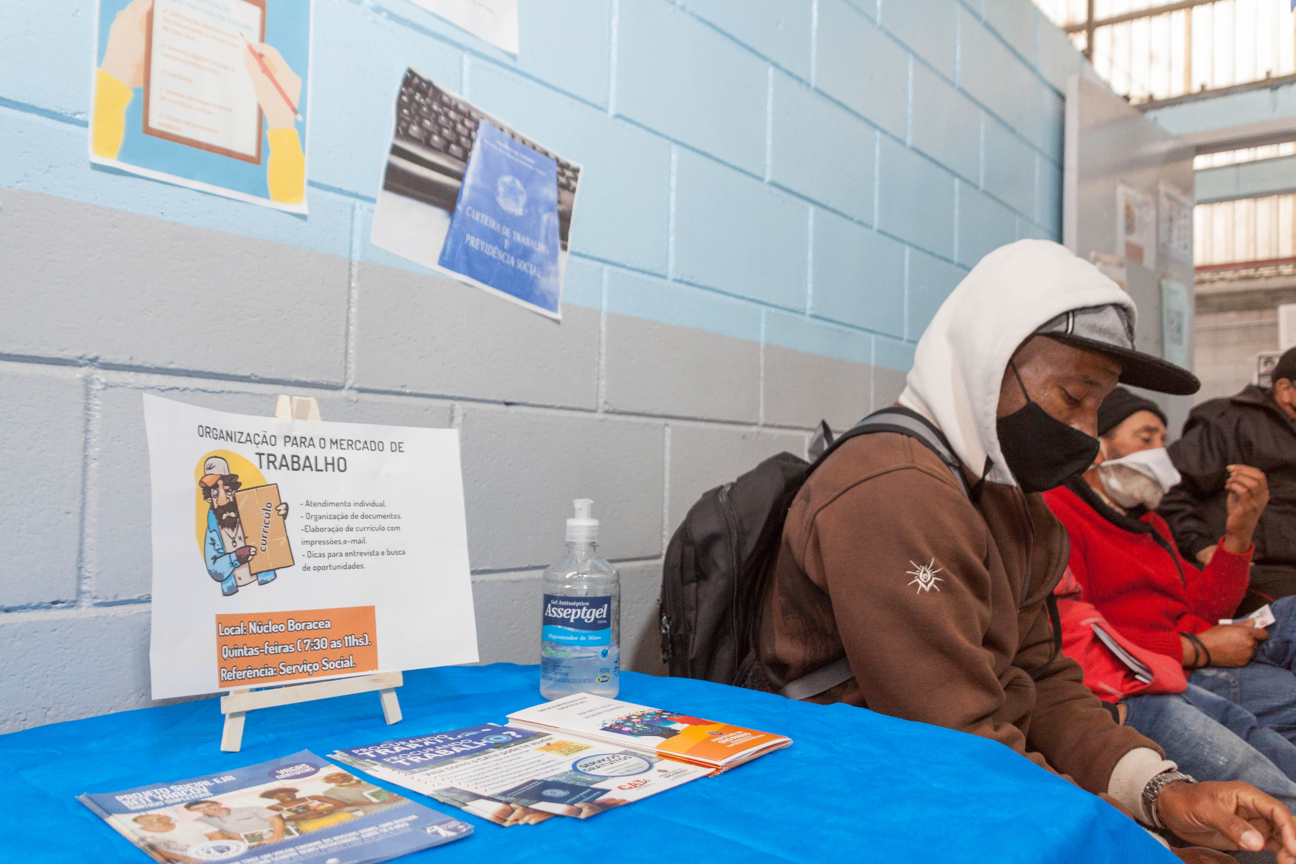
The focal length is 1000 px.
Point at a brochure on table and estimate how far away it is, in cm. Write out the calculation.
Position in the image: (520, 772)
Edges: (331, 757), (709, 772)
Size in pixels = sqrt((709 - 331)^2 + (772 - 757)^2) = 378 px
Real size ≈ 25.4 cm
Depth = focal length * real size / size in pixels = 1000 * 25.4 / 378 = 67.2 cm
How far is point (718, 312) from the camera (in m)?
1.40
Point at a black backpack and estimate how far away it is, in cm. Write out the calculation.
Position in the image: (747, 558)
Edges: (661, 656), (918, 415)
Size in pixels = sqrt((918 - 661)^2 + (656 - 415)^2) = 352 px
Real size ≈ 37.8 cm
Depth = focal length * real size / size in pixels = 1000 * 37.8 / 352 = 107.4 cm
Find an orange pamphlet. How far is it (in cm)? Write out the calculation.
Position in the image: (651, 729)
Edges: (511, 714), (788, 745)
Size in pixels = sqrt((788 - 511)^2 + (745 - 714)^2) = 279 px
Real size ≈ 21.2 cm
Depth = focal length * real size / size in pixels = 1000 * 21.2 / 279 = 76.0 cm
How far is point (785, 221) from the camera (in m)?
1.52
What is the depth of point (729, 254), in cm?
141.8
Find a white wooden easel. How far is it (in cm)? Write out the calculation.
Position in the image: (314, 689)
Edges: (301, 700), (309, 396)
Size in pixels = sqrt((309 - 301)^2 + (700 - 396)^2) = 304 px
Real size ≈ 22.5 cm
Depth = focal length * real size / size in pixels = 1000 * 22.5 / 304 = 74.0 cm
